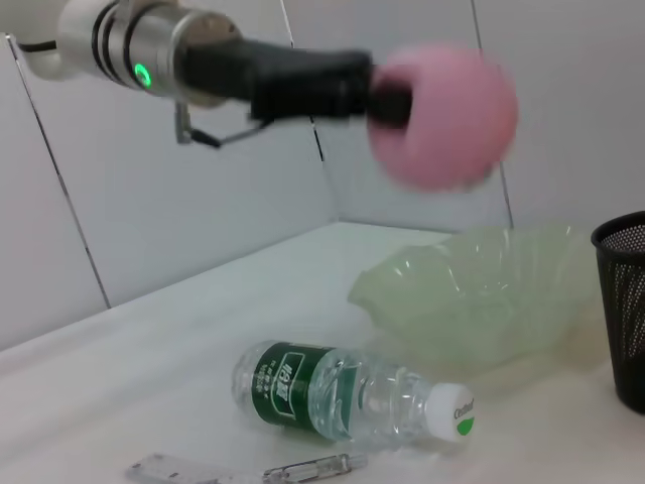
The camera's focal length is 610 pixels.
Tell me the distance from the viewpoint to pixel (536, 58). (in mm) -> approx. 622 millimeters
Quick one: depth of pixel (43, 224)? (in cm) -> approx. 86 centimeters
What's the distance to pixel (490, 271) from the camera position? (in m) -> approx. 0.59 meters
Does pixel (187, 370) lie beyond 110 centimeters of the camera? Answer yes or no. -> no
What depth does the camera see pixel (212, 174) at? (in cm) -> approx. 97 centimeters
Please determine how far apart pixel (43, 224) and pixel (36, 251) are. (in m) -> approx. 0.04 meters
